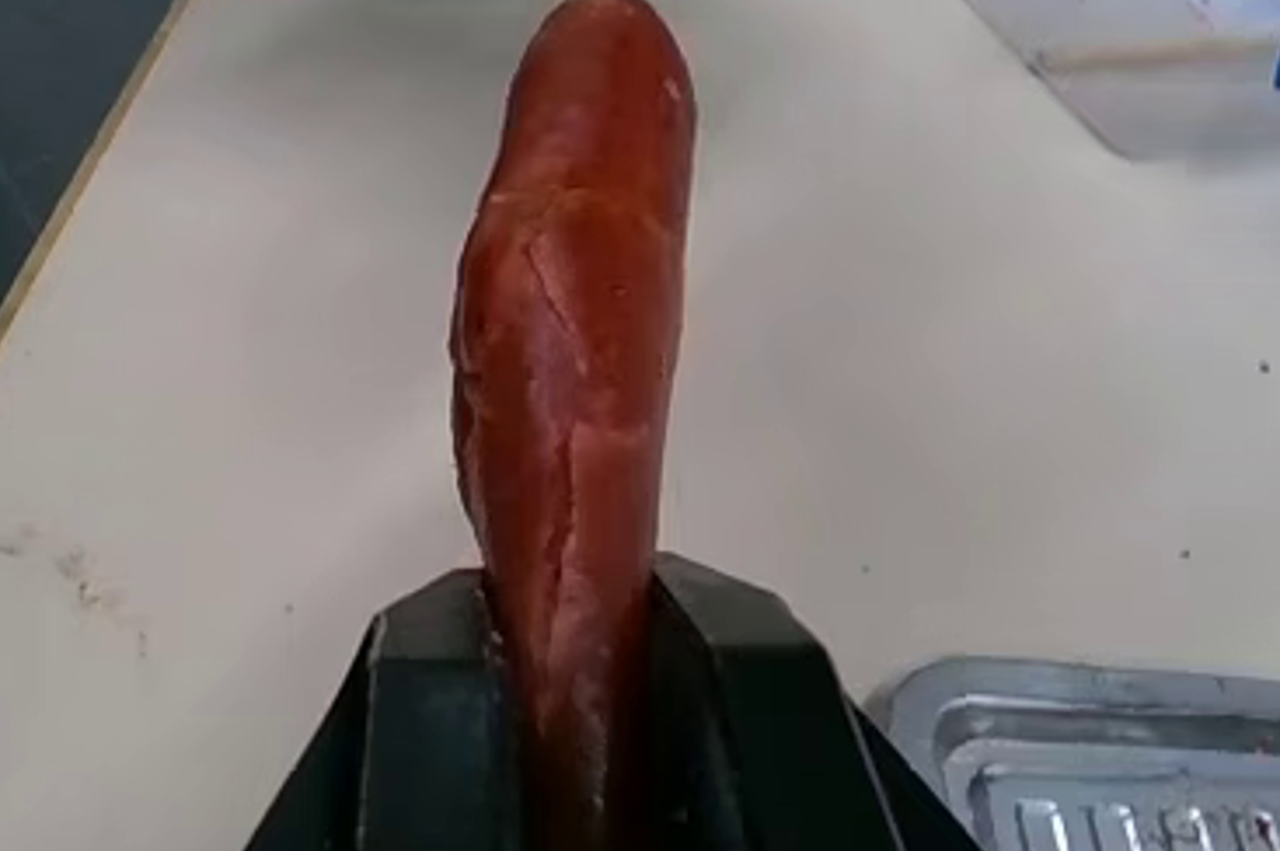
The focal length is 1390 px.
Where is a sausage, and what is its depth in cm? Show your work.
Position in the image: (577, 455)
Edge pixels: (468, 514), (656, 522)
Size in the image = sqrt((656 - 468)**2 + (522 - 514)**2) = 188 px
True size ~ 1.2 cm
Distance = focal length * true size / size in the image = 1390 * 1.2 / 188 = 8.9 cm
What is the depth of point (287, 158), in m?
0.311
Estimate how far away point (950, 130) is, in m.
0.344
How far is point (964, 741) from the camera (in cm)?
22.6
